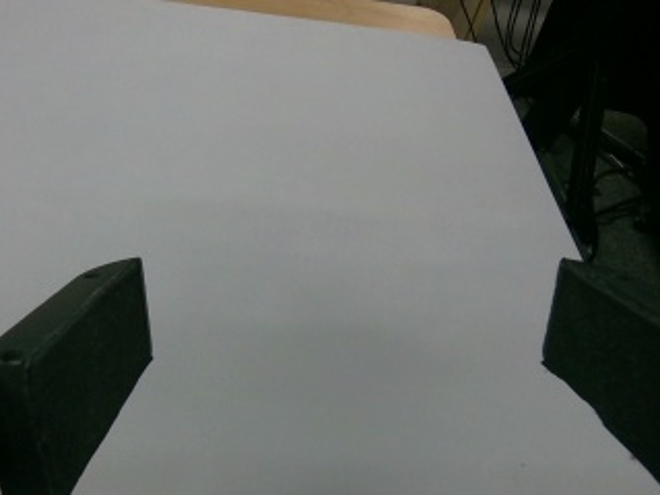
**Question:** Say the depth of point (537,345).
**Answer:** That's 19.4 centimetres.

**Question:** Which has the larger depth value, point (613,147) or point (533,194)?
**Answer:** Point (613,147).

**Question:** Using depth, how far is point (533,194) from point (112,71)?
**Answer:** Roughly 25.5 centimetres.

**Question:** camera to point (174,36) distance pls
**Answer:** Estimated at 29.6 centimetres.

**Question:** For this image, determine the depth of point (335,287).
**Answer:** Point (335,287) sits about 19.4 centimetres away.

